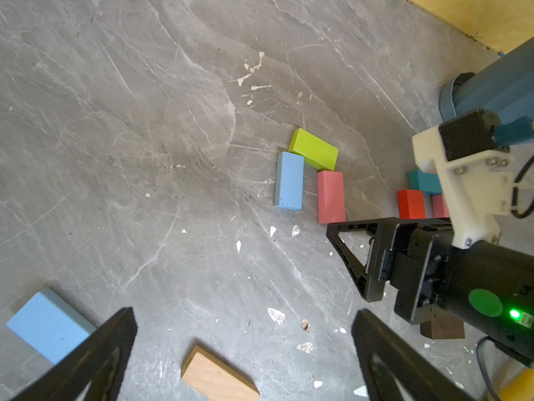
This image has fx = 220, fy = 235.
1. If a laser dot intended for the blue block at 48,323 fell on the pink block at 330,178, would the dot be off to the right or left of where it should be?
right
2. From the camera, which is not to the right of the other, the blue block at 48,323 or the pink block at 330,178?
the blue block
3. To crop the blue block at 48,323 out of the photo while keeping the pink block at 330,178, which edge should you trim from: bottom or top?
bottom
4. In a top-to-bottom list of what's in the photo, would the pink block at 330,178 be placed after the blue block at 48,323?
no
